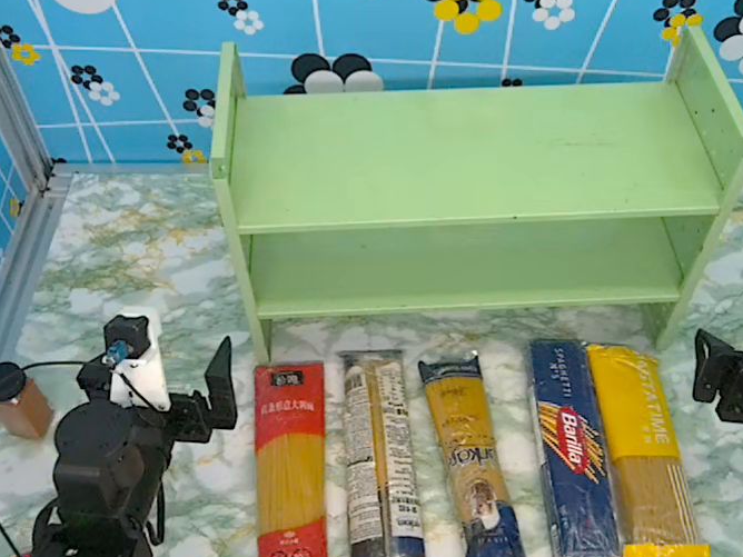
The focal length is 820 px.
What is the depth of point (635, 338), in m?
1.04
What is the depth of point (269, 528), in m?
0.86
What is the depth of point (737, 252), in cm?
112.7
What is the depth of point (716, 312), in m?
1.06
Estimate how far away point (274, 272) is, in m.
0.94
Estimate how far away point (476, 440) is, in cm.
91.7
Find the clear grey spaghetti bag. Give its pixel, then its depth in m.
(385, 507), 0.869 m
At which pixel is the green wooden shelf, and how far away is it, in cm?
(405, 210), 80.9 cm
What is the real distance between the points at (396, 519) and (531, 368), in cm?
24.9
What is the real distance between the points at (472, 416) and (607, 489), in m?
0.17
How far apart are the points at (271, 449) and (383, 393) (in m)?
0.14
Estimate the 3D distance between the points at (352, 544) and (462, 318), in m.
0.32
